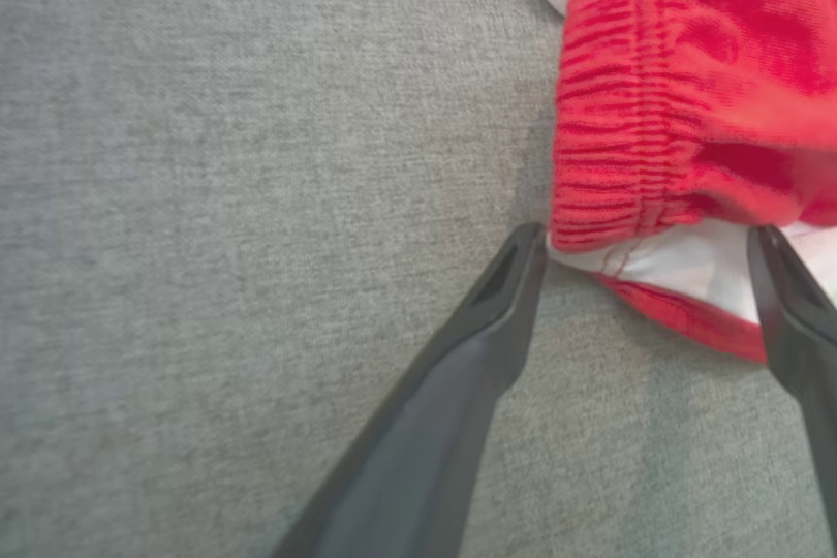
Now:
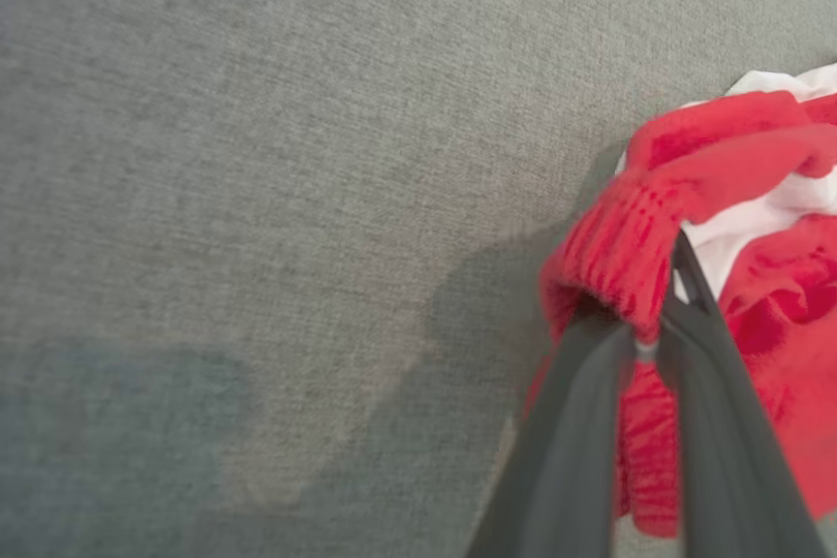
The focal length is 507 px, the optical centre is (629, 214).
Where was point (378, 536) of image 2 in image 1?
[290, 91]
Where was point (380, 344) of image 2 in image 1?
out of view
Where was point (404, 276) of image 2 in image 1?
out of view
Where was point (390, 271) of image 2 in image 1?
out of view
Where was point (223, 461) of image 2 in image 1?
[106, 25]
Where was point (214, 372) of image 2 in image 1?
out of view
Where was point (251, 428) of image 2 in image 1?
[127, 0]
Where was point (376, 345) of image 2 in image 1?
out of view
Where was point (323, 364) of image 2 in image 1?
out of view
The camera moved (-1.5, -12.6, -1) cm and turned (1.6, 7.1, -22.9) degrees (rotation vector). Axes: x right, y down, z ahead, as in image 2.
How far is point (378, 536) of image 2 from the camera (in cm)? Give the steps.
Same point in image 1: (290, 91)
Lens distortion: too large to triangulate
Depth by eye ≈ 11.1 cm
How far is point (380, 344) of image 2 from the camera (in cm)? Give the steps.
Same point in image 1: out of view, so can't triangulate
Depth by eye ≈ 11.7 cm
